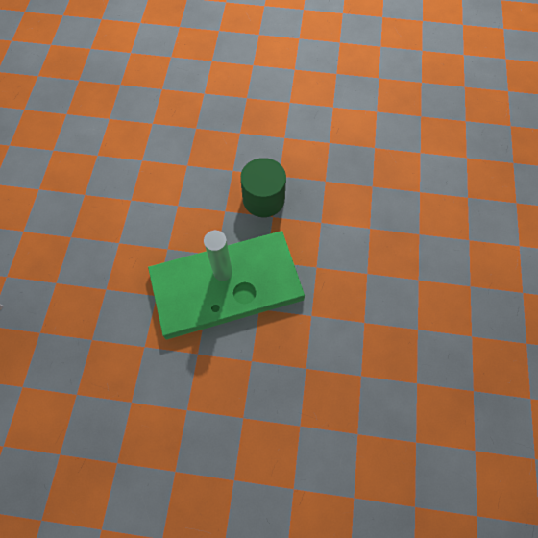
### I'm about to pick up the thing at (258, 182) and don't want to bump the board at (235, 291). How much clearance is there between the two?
Approximately 0.9 in

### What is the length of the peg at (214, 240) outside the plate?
Approximately 2.4 in

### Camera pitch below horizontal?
Approximately 68 degrees

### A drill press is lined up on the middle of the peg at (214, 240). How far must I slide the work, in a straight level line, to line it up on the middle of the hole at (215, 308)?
Approximately 1.2 in

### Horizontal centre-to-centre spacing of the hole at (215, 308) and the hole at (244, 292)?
Approximately 1.0 in

